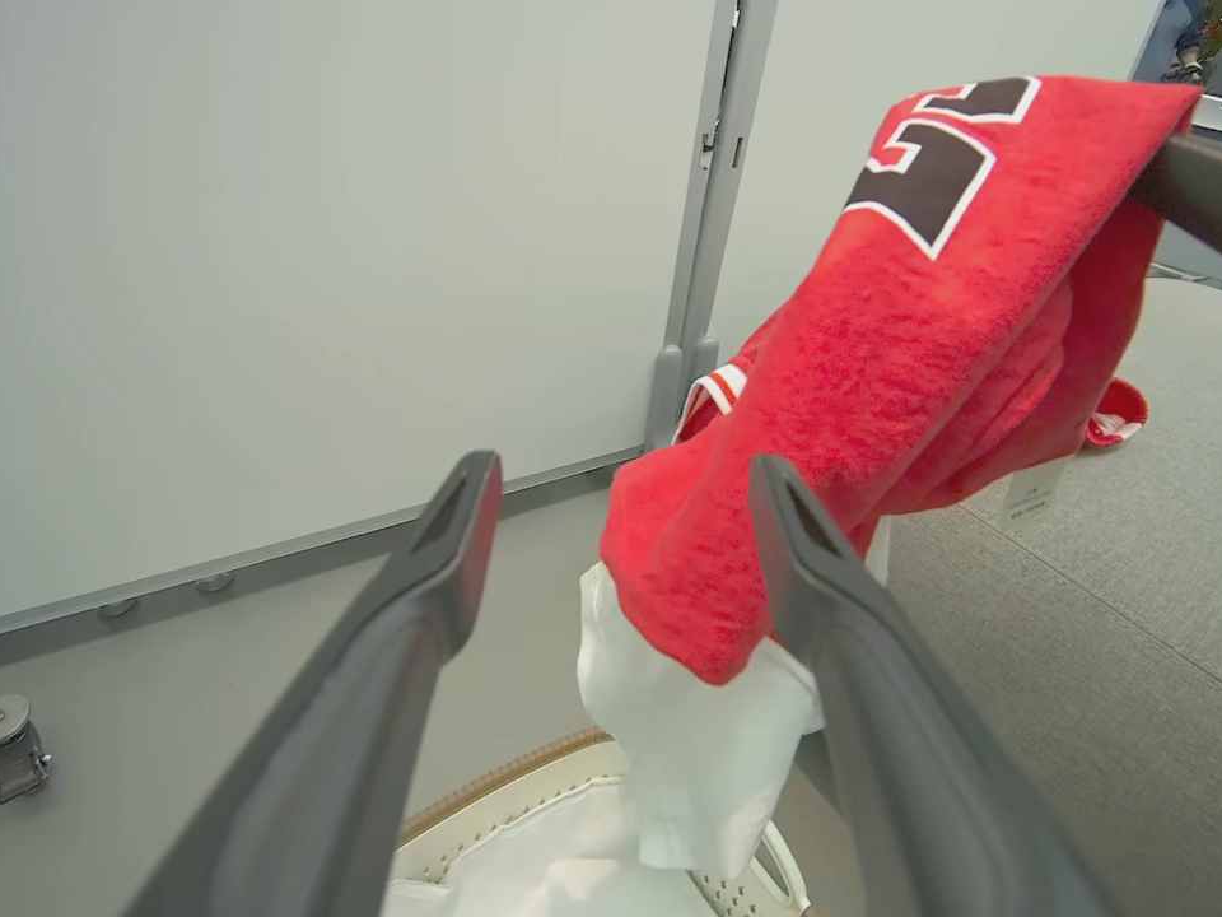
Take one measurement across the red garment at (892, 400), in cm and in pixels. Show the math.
Actual span ≈ 20.2 cm
Opposite edges: (690, 669), (1131, 85)
Apparent span = sqrt((1131 - 690)^2 + (669 - 85)^2) = 732 px
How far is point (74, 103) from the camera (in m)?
0.417
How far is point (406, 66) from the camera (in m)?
0.514
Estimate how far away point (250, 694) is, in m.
0.611
